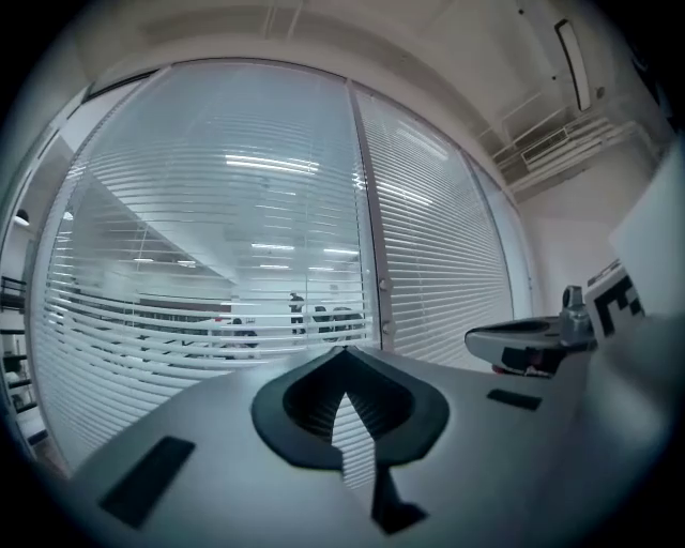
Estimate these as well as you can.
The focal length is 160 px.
Q1. Is the spot at pixel [200, 249] nearer than 100 mm to the camera or not? Answer yes or no.
A1. no

Q2. How far apart are the spot at pixel [200, 249] and the spot at pixel [226, 260] in real space, point to point?
A2. 53 mm

Q3. How much distance separates the camera from the spot at pixel [226, 260]?
A3. 242 mm

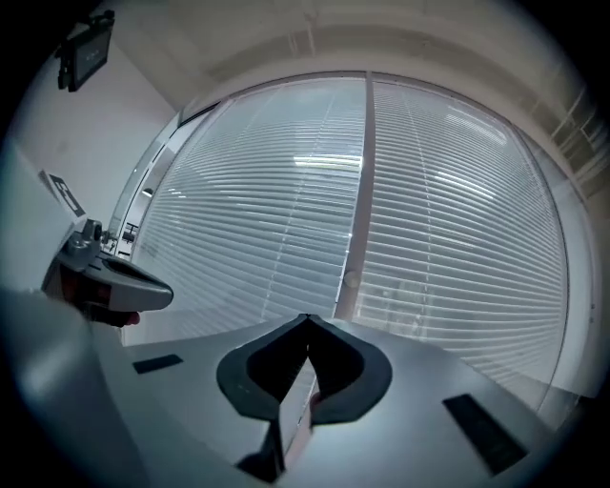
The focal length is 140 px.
Q4. Is the spot at pixel [244, 235] nearer than 400 mm to the camera or not? Answer yes or no.
A4. yes

Q5. How far apart are the spot at pixel [244, 235] and the spot at pixel [327, 292] in real space, point to point?
A5. 239 mm

Q6. How much distance separates the camera from the spot at pixel [333, 290]?
A6. 262 mm

